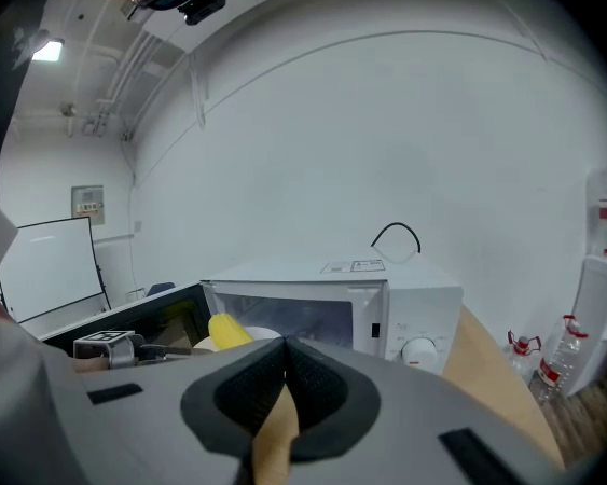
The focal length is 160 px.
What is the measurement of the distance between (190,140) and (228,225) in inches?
32.42

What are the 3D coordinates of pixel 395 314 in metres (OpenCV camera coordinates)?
(0.092, 0.069, 0.143)

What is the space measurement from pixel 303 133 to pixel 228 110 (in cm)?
61.2

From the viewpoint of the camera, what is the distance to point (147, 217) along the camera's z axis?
1407mm

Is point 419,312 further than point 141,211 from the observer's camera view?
No

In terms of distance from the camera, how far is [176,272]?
4.168ft

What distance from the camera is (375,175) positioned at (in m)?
0.636

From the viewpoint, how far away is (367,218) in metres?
0.672

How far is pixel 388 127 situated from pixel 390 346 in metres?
0.788

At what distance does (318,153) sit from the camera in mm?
704

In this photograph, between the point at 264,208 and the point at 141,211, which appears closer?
the point at 264,208

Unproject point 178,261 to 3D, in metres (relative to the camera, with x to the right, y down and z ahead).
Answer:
(-1.129, 0.158, 1.227)

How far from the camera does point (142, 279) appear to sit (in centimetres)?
165.7

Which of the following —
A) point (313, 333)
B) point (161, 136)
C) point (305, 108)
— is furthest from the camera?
point (161, 136)

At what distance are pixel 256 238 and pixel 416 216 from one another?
78.3 cm

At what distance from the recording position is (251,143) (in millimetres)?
817

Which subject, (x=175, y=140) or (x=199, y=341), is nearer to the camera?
(x=199, y=341)

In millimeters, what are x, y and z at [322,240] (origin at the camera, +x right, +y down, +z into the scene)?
(90, -8, 753)

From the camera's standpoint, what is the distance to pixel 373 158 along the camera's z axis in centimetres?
62.8

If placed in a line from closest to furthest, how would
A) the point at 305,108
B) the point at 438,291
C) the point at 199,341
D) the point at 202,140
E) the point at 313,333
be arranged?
the point at 438,291 < the point at 199,341 < the point at 313,333 < the point at 305,108 < the point at 202,140

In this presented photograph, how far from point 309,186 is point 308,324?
0.582 meters

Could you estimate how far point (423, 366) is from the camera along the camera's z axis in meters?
0.121

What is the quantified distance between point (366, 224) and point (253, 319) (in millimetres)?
564
